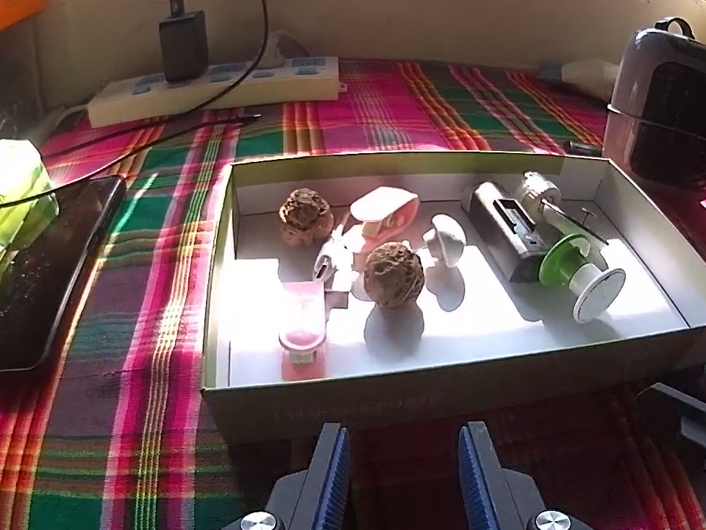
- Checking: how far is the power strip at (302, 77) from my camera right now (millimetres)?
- Approx. 364 mm.
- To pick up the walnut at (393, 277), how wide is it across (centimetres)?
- Approx. 2.6 cm.
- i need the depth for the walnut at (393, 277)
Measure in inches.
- Approx. 7.5 in.
